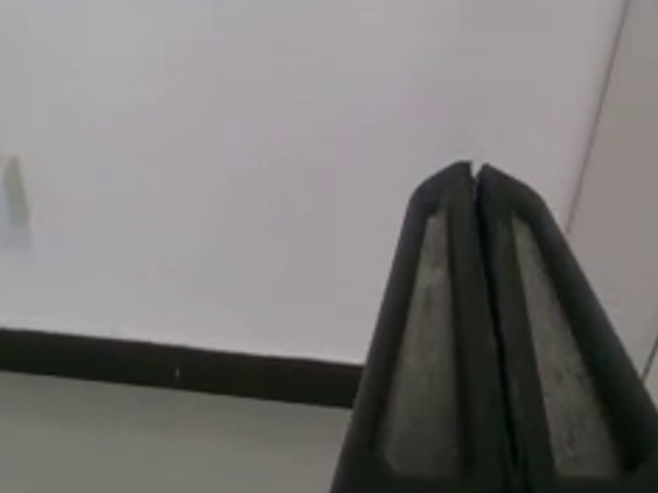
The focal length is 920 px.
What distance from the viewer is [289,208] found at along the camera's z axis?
0.83 metres

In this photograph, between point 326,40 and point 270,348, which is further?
point 270,348

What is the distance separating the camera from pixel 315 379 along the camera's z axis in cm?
94.6

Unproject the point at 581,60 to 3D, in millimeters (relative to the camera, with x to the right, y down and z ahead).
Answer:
(201, -149, 711)

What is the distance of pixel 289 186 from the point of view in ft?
2.67

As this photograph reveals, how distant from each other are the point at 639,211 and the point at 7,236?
23.01 inches

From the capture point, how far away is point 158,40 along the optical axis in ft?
2.43

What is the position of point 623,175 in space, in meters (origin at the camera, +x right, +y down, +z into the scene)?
(0.213, -0.052, 0.643)

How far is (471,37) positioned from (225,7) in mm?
195

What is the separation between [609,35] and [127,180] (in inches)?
17.06

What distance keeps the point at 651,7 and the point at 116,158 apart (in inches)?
18.32

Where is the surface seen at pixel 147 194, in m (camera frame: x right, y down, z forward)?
(-0.163, -0.047, 0.834)

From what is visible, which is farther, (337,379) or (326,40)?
(337,379)

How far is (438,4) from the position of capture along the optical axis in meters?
0.70

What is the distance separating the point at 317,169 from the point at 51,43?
240 millimetres

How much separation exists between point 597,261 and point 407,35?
0.23 m

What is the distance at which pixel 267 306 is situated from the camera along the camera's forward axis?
90.4 centimetres

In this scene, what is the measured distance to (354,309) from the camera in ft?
2.94

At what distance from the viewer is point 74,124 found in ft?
2.61

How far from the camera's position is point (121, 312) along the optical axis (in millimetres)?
927
